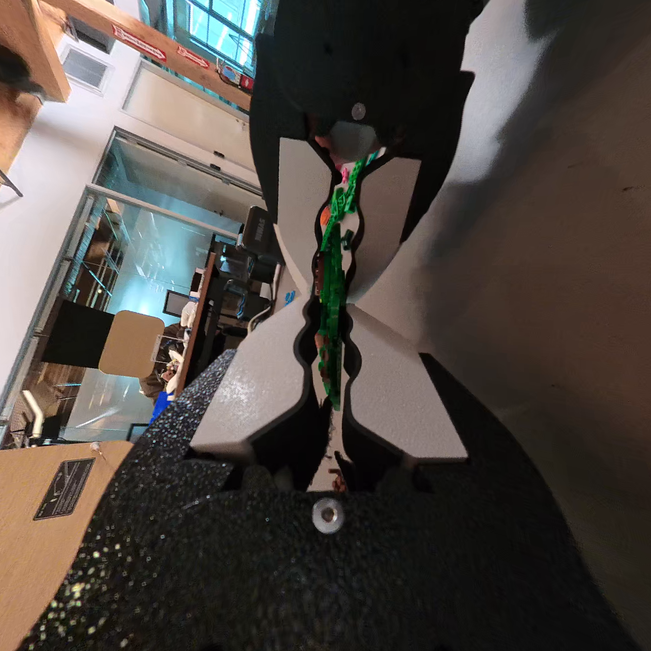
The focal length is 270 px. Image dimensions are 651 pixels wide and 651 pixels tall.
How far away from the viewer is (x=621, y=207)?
96mm

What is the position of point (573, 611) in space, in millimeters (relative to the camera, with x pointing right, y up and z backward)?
(36, -42, -40)

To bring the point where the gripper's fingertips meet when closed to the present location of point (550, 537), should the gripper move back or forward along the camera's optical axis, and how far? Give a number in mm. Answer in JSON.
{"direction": "back", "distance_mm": 93}

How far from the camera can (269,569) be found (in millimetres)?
43

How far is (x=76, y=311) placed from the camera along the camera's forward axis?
1.284 m

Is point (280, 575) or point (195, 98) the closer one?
point (280, 575)

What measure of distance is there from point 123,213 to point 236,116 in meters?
2.441

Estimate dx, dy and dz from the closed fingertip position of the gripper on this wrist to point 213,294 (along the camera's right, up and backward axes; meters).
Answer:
(-0.705, 0.184, -1.569)

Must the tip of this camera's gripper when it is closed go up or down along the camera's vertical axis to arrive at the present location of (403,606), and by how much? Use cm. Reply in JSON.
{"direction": "down", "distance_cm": 5.1}

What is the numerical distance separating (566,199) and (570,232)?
0.016 m

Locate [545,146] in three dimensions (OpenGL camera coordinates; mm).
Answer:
(101, 82, -125)

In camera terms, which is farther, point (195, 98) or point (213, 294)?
point (195, 98)

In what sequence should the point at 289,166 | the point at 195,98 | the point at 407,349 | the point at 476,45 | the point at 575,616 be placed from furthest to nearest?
the point at 195,98
the point at 476,45
the point at 289,166
the point at 407,349
the point at 575,616

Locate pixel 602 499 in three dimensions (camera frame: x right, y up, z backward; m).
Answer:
(0.085, -0.054, -0.084)

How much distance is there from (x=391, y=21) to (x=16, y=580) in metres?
0.536

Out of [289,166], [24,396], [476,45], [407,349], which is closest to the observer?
[407,349]

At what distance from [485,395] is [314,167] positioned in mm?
133

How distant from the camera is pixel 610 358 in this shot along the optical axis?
0.090 m

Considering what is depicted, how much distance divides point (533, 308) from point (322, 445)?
0.182 meters

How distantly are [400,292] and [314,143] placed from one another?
10.9 centimetres

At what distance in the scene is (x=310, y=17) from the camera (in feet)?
0.326

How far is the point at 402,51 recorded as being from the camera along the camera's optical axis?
0.341ft

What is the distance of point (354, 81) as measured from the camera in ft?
0.359

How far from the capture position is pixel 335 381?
0.120 metres

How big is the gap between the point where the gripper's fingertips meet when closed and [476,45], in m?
0.206

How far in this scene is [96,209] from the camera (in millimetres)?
3458

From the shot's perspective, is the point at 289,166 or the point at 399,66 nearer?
the point at 399,66
